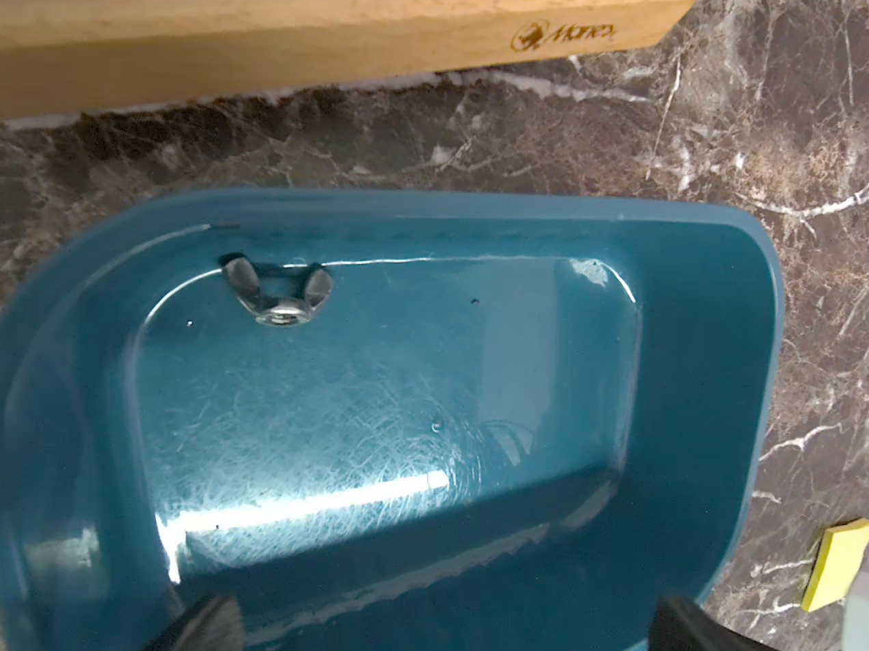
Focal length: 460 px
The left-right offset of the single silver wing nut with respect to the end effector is 2 in to the left.
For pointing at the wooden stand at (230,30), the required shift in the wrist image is up.
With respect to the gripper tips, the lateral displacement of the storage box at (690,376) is 5 in to the right.
